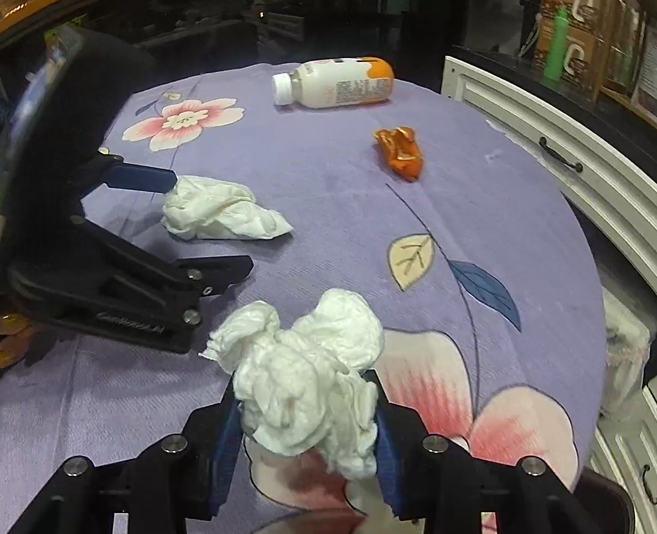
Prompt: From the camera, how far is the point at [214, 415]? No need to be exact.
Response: about 3 inches

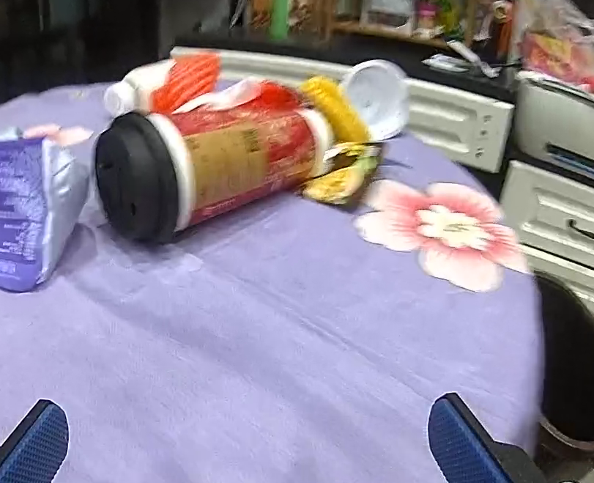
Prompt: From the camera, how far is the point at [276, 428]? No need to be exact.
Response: about 7 inches

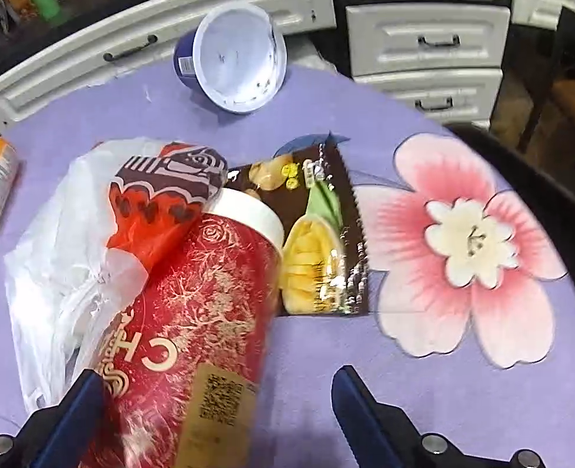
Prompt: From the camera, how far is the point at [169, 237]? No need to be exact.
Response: about 5 inches

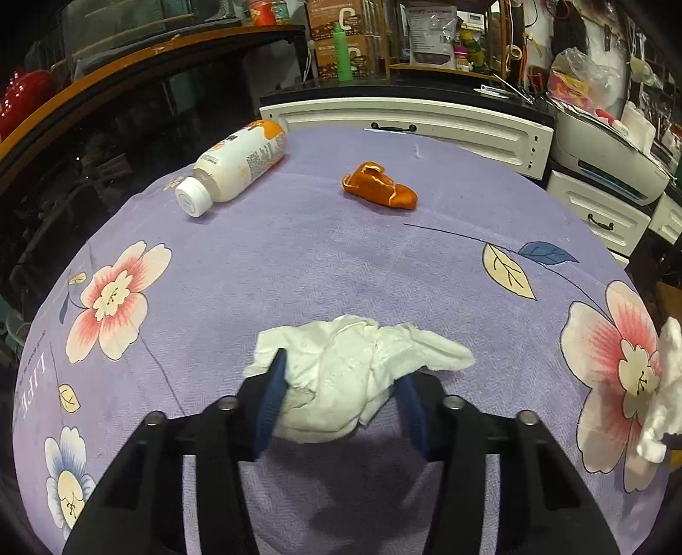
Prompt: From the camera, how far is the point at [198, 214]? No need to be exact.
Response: about 9 inches

